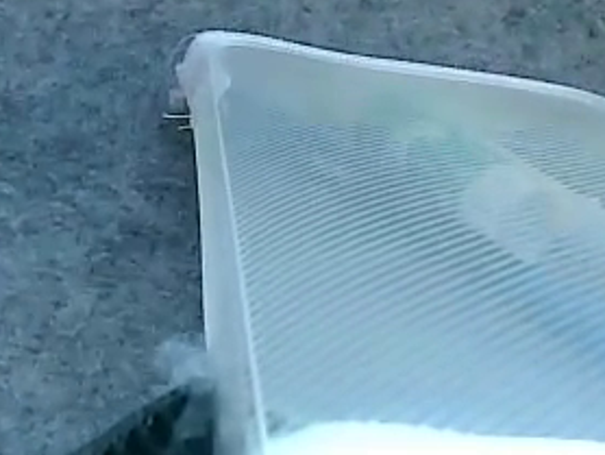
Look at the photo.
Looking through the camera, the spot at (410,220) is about 24.2 cm away.
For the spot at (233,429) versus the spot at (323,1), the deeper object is the spot at (323,1).
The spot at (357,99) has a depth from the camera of 28.2 cm.
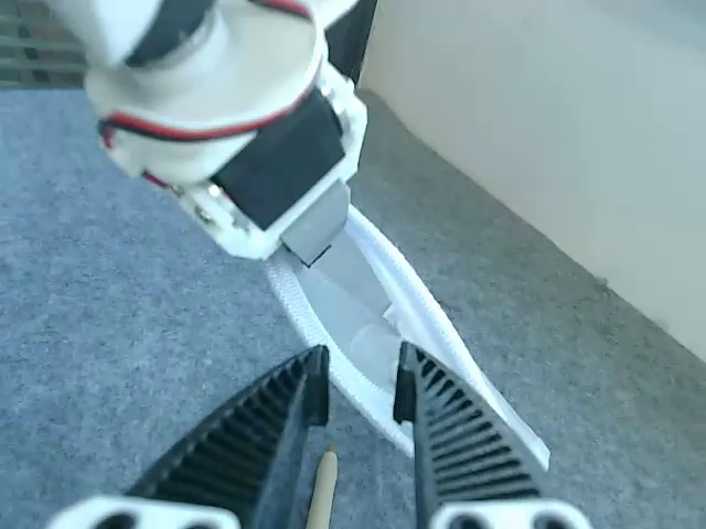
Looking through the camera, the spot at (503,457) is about 8.7 cm away.
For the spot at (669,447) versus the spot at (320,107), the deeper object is the spot at (669,447).
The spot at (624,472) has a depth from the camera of 32.8 cm.
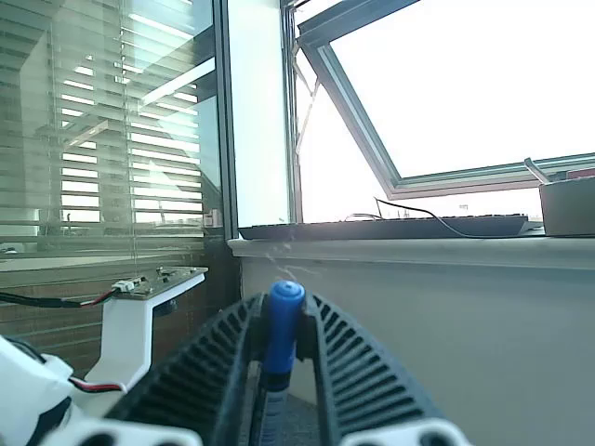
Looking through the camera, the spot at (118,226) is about 71.3 cm away.
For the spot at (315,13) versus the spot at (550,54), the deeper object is the spot at (315,13).
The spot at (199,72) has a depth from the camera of 83.4 cm.
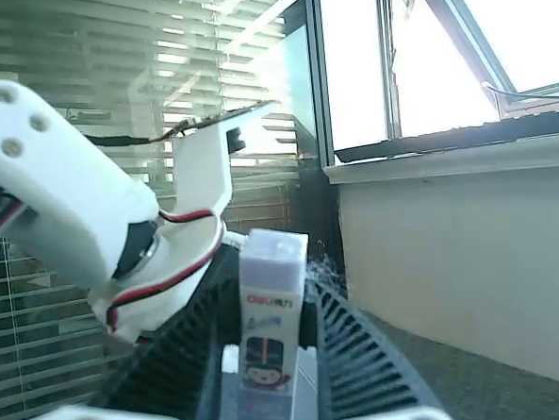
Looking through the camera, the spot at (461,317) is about 58.0 cm away.
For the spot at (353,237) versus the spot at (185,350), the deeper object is the spot at (353,237).
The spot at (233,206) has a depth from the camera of 74.0 cm.
